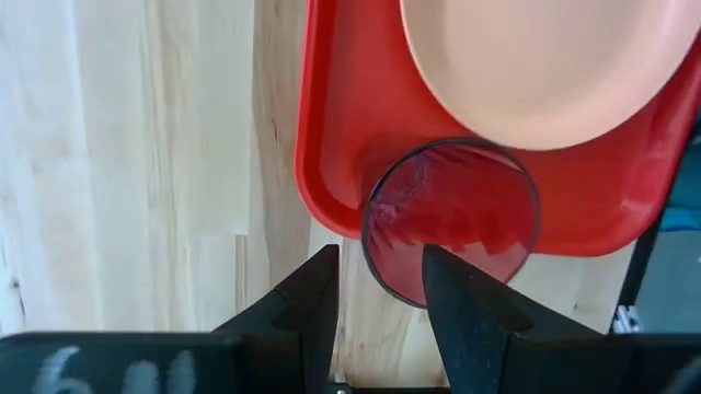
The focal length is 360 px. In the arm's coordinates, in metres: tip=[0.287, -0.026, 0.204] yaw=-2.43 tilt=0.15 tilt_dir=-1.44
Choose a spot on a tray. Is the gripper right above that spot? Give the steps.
Tray: at (370, 111)
Going straight down, the gripper lands at: (345, 167)
Error right in the image ≈ 0.023 m
Error up in the image ≈ 0.049 m
Image right, in the arm's axes = (cos(yaw), sin(yaw)) = (cos(-2.43), sin(-2.43)) = (-0.757, -0.653)
Image up, in the arm's axes = (-sin(yaw), cos(yaw)) = (0.653, -0.757)
Move = error right × image right + error up × image up = 0.023 × (-0.757, -0.653) + 0.049 × (0.653, -0.757) = (0.015, -0.052) m
Target = tip + move = (0.287, -0.026) + (0.015, -0.052) = (0.302, -0.078) m
Length of the move = √(0.015² + (-0.052)²) = 0.054 m
Lined up (within 0.02 m)? 0.054 ≥ 0.02, so no
